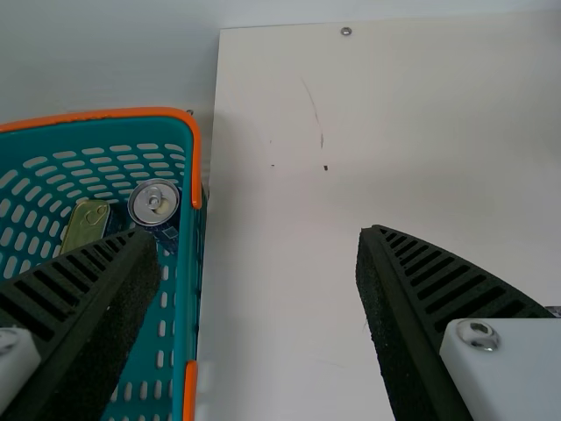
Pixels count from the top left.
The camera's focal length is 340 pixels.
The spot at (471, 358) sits 0.061 m from the camera.
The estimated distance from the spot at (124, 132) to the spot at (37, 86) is 0.290 m.
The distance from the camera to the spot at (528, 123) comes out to 0.382 m.
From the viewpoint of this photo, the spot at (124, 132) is 0.380 m away.
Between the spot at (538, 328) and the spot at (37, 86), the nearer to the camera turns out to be the spot at (538, 328).
